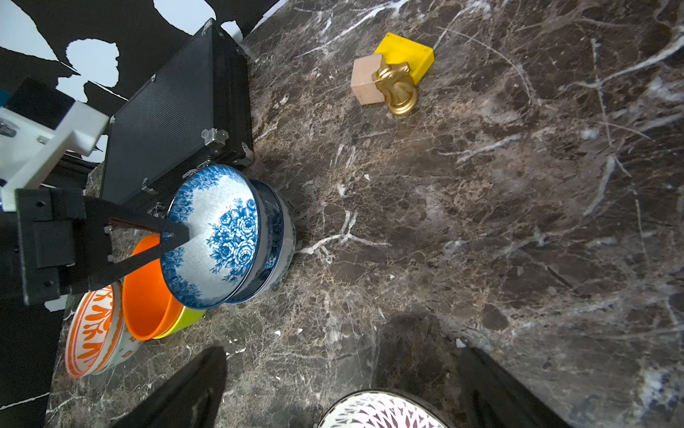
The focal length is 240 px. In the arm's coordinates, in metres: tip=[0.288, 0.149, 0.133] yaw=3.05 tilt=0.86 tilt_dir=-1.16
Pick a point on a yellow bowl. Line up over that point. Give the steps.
Yellow bowl: at (186, 318)
Going straight down, the gripper lands at: (413, 323)
Offset right in the image ≈ -0.239 m
Offset up in the image ≈ -0.006 m, ignoring height (the point only appears above the landing spot because of the viewpoint)
Image right, in the arm's axes = (cos(yaw), sin(yaw)) = (cos(3.05), sin(3.05)) = (-0.996, 0.091)
Image up, in the arm's axes = (-sin(yaw), cos(yaw)) = (-0.091, -0.996)
Move = offset right * image right + offset up * image up = -0.239 * (-0.996, 0.091) + (-0.006) * (-0.091, -0.996) = (0.239, -0.016) m
Goal = tip + move = (0.288, 0.149) + (0.239, -0.016) = (0.527, 0.133) m
Length of the move = sqrt(0.239^2 + (-0.016)^2) = 0.240 m
Lined up to begin with (within 0.02 m)? 0.240 >= 0.02, so no
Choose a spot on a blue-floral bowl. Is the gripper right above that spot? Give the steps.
Blue-floral bowl: at (217, 205)
Going straight down, the gripper lands at: (413, 323)
Offset right in the image ≈ -0.167 m
Offset up in the image ≈ 0.098 m
Image right, in the arm's axes = (cos(yaw), sin(yaw)) = (cos(3.05), sin(3.05)) = (-0.996, 0.091)
Image up, in the arm's axes = (-sin(yaw), cos(yaw)) = (-0.091, -0.996)
Move = offset right * image right + offset up * image up = -0.167 * (-0.996, 0.091) + 0.098 * (-0.091, -0.996) = (0.157, -0.113) m
Goal = tip + move = (0.288, 0.149) + (0.157, -0.113) = (0.445, 0.036) m
Length of the move = sqrt(0.157^2 + (-0.113)^2) = 0.193 m
Lined up (within 0.02 m)? 0.193 >= 0.02, so no
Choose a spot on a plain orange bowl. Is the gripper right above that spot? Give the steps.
Plain orange bowl: at (153, 309)
Going straight down, the gripper lands at: (413, 323)
Offset right in the image ≈ -0.302 m
Offset up in the image ≈ 0.000 m
Image right, in the arm's axes = (cos(yaw), sin(yaw)) = (cos(3.05), sin(3.05)) = (-0.996, 0.091)
Image up, in the arm's axes = (-sin(yaw), cos(yaw)) = (-0.091, -0.996)
Move = offset right * image right + offset up * image up = -0.302 * (-0.996, 0.091) + 0.000 * (-0.091, -0.996) = (0.301, -0.027) m
Goal = tip + move = (0.288, 0.149) + (0.301, -0.027) = (0.589, 0.122) m
Length of the move = sqrt(0.301^2 + (-0.027)^2) = 0.302 m
Lined up (within 0.02 m)? 0.302 >= 0.02, so no
